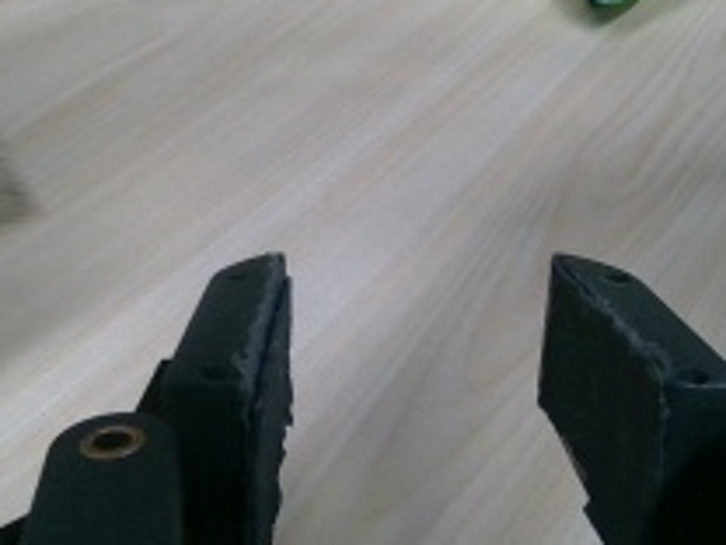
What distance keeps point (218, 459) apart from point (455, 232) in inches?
6.02

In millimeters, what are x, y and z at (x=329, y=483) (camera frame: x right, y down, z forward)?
(-7, 46, 165)

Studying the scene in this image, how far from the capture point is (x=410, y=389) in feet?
0.599

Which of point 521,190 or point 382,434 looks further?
point 521,190

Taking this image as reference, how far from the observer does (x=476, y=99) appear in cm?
26.0

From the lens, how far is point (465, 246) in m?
0.215

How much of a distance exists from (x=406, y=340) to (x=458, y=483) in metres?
0.039

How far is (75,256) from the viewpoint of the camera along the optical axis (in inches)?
7.89

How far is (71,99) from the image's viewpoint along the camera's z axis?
0.243m

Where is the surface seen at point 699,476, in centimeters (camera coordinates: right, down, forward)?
(3.3, 2.0, 7.5)

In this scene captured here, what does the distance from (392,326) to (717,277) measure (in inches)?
3.76

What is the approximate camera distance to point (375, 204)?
0.223m

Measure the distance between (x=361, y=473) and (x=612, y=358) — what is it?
9.4 centimetres

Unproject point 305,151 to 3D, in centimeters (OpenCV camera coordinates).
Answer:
(-1.8, -3.7, 23.6)

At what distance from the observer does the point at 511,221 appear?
22.3 centimetres

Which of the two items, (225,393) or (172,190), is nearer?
(225,393)

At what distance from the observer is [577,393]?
94 mm

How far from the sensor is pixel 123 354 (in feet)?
0.598

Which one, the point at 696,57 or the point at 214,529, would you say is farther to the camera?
the point at 696,57

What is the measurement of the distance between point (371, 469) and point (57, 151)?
136 millimetres

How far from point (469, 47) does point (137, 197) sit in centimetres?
13.7

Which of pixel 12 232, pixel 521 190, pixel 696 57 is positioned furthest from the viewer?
pixel 696 57

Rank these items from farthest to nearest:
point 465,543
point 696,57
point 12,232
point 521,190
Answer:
point 696,57 → point 521,190 → point 12,232 → point 465,543
